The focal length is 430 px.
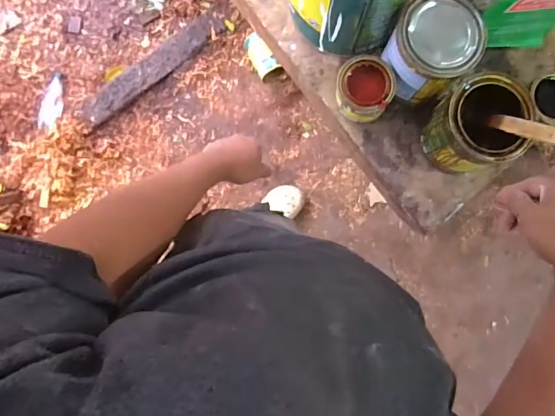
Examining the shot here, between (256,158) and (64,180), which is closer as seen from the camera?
(256,158)

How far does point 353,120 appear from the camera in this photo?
58.2 cm

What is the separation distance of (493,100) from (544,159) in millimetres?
991

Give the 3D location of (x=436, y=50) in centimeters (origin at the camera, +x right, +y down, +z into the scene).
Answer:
(18.6, -18.3, 46.4)

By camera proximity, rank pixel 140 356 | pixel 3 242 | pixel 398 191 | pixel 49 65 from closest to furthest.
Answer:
pixel 140 356 → pixel 3 242 → pixel 398 191 → pixel 49 65

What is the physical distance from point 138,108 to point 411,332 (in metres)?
1.20

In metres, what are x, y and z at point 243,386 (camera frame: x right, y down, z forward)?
(-0.012, 0.073, 0.194)

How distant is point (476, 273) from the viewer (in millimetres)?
1310

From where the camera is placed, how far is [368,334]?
0.30m

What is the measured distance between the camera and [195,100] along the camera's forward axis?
4.450 feet

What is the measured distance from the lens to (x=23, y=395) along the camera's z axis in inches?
6.51

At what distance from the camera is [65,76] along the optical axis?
57.74 inches

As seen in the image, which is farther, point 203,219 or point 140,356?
point 203,219

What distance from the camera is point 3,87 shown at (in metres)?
1.46

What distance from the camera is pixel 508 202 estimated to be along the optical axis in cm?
41.7

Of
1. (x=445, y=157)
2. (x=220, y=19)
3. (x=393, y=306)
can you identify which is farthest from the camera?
(x=220, y=19)

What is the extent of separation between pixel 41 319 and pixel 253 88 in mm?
1166

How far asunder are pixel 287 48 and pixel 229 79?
774mm

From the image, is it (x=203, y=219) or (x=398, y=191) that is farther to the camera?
(x=398, y=191)

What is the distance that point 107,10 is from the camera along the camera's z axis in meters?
1.46

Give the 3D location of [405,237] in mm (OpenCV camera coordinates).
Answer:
(406, 89, 1312)

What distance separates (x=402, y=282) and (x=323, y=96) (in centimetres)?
89.4

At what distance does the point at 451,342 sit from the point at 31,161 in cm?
133.6
